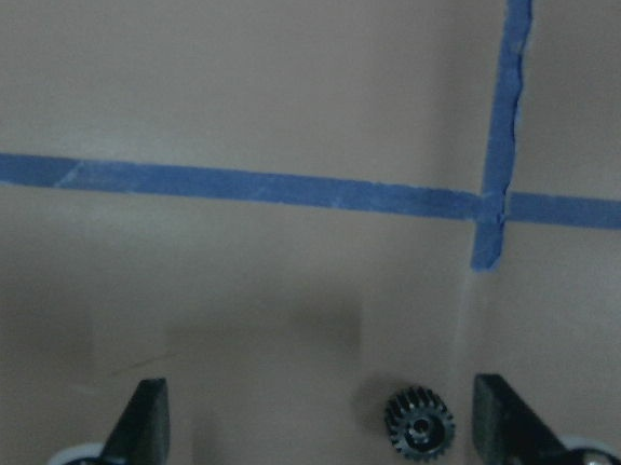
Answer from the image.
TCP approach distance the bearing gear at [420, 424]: 0.010 meters.
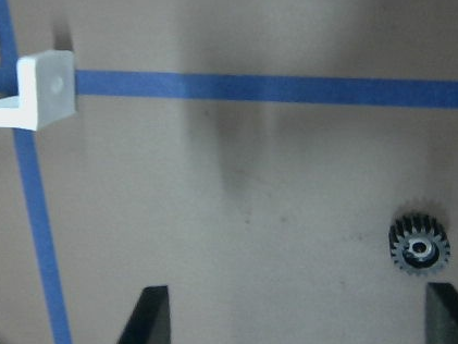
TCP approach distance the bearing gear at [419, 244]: 0.030 meters.
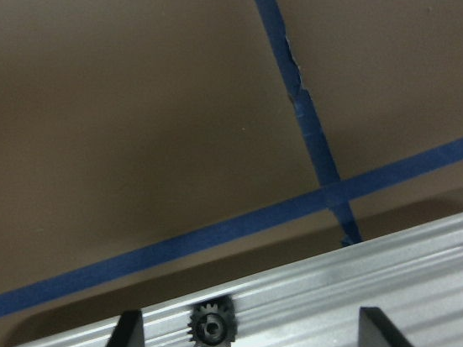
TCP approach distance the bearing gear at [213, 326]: 0.008 meters.
